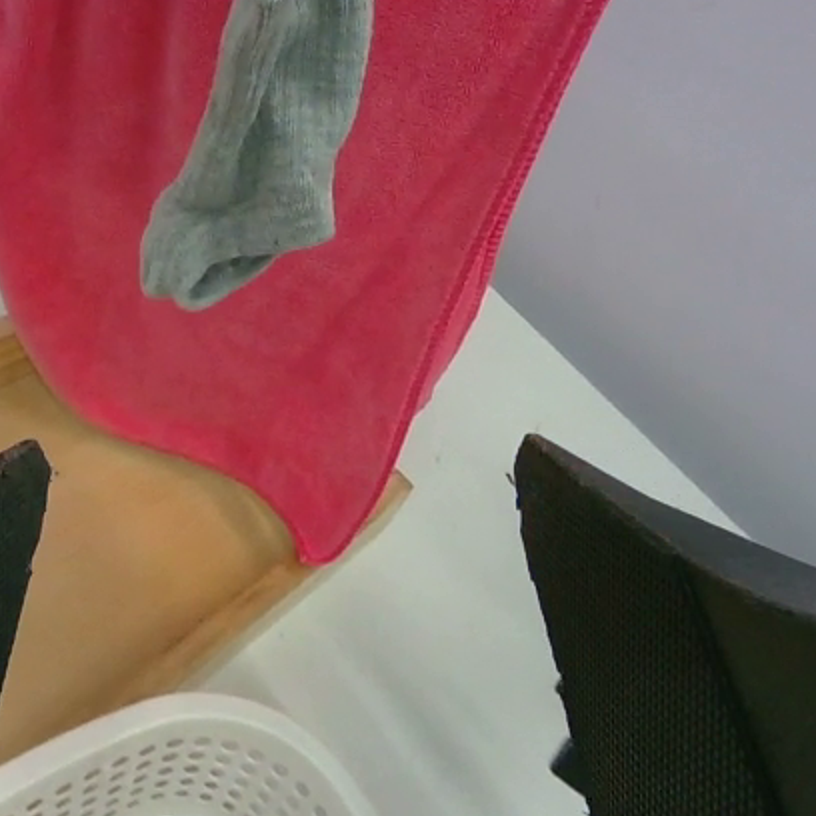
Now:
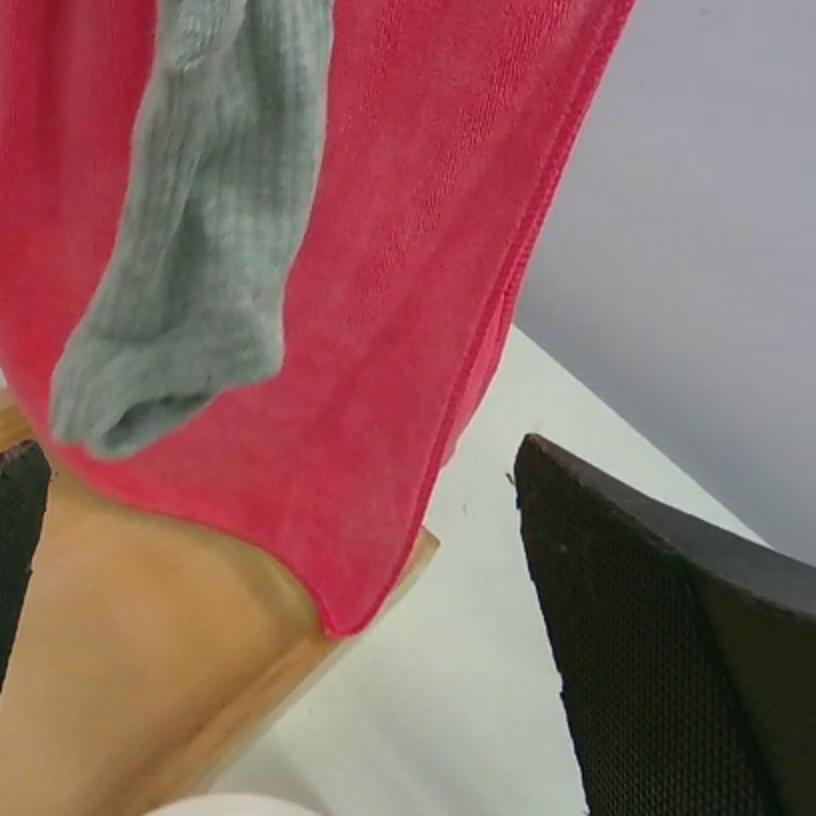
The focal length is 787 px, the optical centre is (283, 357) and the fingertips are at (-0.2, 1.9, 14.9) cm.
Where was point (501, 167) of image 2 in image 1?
[491, 118]
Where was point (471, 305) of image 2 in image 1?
[455, 251]
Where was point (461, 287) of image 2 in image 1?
[447, 233]
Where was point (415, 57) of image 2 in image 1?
[417, 8]
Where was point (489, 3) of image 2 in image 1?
out of view
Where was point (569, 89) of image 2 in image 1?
[558, 46]
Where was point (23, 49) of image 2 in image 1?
out of view
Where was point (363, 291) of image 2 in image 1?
[355, 233]
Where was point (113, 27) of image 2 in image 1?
out of view
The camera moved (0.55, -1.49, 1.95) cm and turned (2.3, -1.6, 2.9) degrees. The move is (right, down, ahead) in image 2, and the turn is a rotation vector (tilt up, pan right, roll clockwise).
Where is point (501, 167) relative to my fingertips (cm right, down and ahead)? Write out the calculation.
In image 1: (491, 118)
Lens distortion: small
Without the rotation = (491, 118) rotated by (-2.3, 1.6, -2.9) degrees = (501, 140)
Parallax in y = 140 - 167 = -27 px
Pixels from centre = 140 - 357 = -217 px
Depth = (focal length × move down - pixels from centre × move ahead) / parallax = (787 × (-1.49) - (-217) × 1.95) / (-27) = (-1172.63 - (-423.15)) / (-27) = -749.48 / (-27) = 27.8 cm
Right of the camera = (x - centre x) × depth / focal length = (501 - 283) × 27.8 / 787 = 7.7 cm
Down from the camera = (y - centre y) × depth / focal length = (167 - 357) × 27.8 / 787 = -6.7 cm
Offset = (right, down, depth) - fingertips = (7.7, -6.7, 27.8) - (-0.2, 1.9, 14.9) = (7.9, -8.6, 12.9) cm
Between the fingers? no
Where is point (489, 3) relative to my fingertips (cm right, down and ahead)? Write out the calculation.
In image 1: out of view, so can't triangulate
Depth by eye ≈ 23.5 cm
Right of the camera = (x - centre x) × depth / focal length = (489 - 283) × 23.5 / 787 = 6.2 cm
Down from the camera = (y - centre y) × depth / focal length = (3 - 357) × 23.5 / 787 = -10.6 cm
Offset = (right, down, depth) - fingertips = (6.2, -10.6, 23.5) - (-0.2, 1.9, 14.9) = (6.4, -12.5, 8.6) cm
Between the fingers? no
